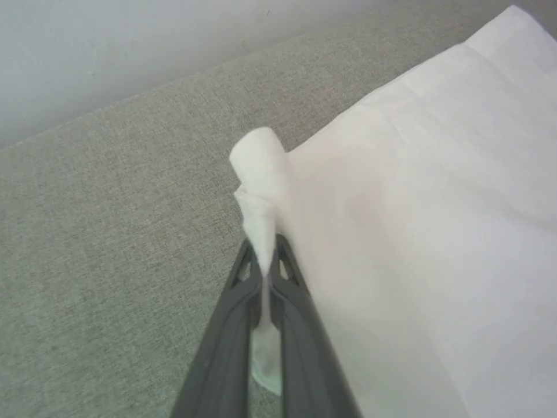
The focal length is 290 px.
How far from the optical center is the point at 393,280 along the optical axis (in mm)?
136

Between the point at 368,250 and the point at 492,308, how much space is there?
63 mm

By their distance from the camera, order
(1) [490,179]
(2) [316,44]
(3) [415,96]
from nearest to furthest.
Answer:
1. (1) [490,179]
2. (3) [415,96]
3. (2) [316,44]

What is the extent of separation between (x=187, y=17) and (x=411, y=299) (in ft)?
0.847

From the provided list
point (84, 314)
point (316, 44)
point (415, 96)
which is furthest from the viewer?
point (316, 44)

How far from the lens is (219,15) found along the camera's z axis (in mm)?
236

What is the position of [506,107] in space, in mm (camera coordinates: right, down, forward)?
(147, -66, 179)

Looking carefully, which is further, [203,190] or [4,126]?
[4,126]

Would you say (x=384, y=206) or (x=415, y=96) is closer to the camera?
(x=384, y=206)

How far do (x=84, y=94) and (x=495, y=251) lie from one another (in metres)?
0.331

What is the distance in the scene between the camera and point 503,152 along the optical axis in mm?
164

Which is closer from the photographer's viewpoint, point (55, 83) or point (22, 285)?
point (22, 285)

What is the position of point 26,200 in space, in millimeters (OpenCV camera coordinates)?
(-137, -5, 149)

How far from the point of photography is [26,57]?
0.198 meters

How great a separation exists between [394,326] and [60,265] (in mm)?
159

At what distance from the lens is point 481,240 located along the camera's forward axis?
14.4 centimetres

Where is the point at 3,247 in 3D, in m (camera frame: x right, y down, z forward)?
(-0.139, 0.020, 0.137)

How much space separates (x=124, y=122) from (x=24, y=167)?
6.2 centimetres

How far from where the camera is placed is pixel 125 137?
169 mm

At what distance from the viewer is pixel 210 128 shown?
17.2 cm

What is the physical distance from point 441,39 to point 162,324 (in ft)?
0.867

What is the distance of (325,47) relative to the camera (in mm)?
209

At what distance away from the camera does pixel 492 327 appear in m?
0.129
